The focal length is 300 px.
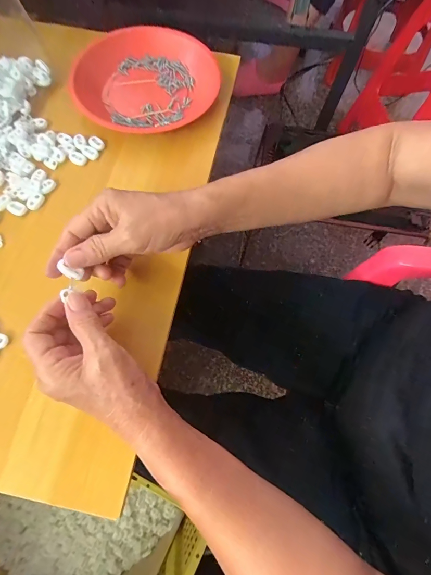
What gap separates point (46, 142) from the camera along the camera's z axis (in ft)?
1.235

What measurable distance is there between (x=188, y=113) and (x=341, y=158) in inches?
8.90

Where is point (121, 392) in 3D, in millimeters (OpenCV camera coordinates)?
(-72, 80, 232)

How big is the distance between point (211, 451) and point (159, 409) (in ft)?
0.189

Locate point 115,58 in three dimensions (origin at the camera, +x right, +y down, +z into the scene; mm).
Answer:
(-145, -331, 440)

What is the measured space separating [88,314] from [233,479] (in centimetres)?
17.9

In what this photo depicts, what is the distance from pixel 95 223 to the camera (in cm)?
26.8

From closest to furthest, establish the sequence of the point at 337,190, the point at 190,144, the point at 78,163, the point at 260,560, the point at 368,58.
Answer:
the point at 260,560, the point at 337,190, the point at 78,163, the point at 190,144, the point at 368,58

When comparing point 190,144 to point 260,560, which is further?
point 190,144

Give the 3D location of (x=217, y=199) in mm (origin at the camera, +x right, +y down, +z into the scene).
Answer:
(2, -78, 270)

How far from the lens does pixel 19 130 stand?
0.375m

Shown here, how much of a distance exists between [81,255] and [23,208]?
148mm

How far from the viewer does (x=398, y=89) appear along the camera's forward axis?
3.437ft

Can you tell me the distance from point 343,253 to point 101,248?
816 mm

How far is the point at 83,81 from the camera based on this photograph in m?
0.404

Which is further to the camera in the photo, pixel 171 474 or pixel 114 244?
pixel 114 244

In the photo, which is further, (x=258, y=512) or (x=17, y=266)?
(x=17, y=266)

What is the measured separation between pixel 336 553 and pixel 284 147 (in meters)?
0.696

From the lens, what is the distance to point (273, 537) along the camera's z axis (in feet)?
0.747

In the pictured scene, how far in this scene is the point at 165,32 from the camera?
43.7 centimetres

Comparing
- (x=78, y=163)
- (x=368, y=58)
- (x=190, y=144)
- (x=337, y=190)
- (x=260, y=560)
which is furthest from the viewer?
(x=368, y=58)

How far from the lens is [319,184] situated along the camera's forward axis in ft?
0.978

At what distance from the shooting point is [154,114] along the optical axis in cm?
40.9
